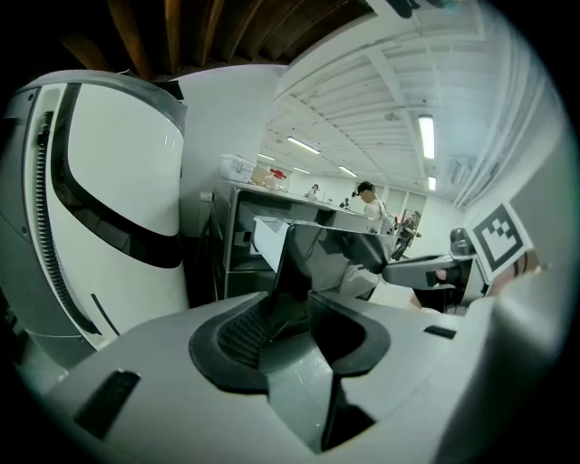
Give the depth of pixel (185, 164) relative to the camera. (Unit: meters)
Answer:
Its depth is about 1.061 meters.
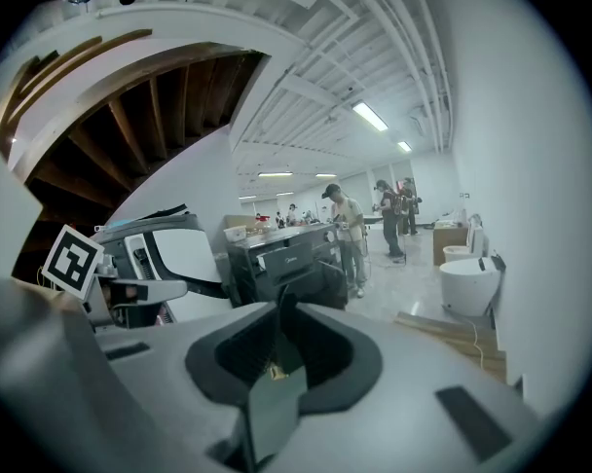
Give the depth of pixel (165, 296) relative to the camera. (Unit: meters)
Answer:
Its depth is about 0.144 meters.
